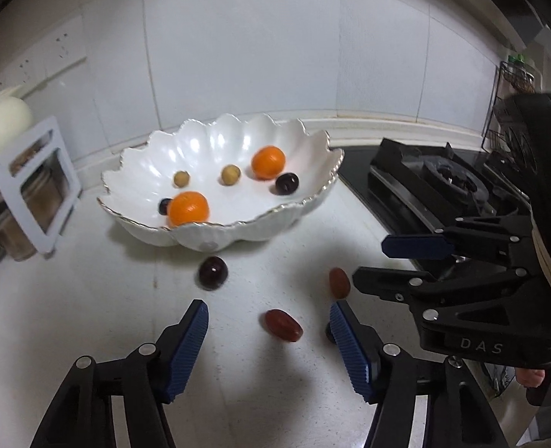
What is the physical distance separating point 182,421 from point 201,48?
462 millimetres

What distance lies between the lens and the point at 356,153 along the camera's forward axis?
40.2cm

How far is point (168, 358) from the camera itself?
0.07m

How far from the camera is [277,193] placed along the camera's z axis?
0.29 m

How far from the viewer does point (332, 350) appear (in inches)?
6.14

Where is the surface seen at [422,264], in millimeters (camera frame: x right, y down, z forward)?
(157, 39, 212)

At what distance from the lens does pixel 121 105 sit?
30.2 centimetres

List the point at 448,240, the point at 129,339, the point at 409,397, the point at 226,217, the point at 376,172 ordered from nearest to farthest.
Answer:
the point at 409,397 → the point at 448,240 → the point at 129,339 → the point at 226,217 → the point at 376,172

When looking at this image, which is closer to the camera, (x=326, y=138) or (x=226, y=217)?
(x=226, y=217)

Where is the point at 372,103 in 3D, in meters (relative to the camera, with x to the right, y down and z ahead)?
(0.215, -0.270, 0.443)

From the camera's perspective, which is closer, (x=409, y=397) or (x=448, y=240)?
(x=409, y=397)

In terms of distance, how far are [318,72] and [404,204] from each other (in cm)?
28.5

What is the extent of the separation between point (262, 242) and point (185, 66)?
315 mm

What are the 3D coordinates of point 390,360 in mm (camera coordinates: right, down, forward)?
(41, 47, 65)

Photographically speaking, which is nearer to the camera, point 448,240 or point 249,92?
point 448,240

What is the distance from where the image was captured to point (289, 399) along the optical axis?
128 mm

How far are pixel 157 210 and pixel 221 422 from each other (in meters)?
0.24

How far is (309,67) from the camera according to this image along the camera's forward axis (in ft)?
1.19

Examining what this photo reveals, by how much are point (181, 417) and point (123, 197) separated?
230mm

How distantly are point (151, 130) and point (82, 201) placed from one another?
179mm

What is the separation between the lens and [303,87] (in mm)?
387

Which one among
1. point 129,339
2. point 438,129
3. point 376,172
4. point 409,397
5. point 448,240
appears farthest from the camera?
point 438,129

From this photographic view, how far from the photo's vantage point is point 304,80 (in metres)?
0.38
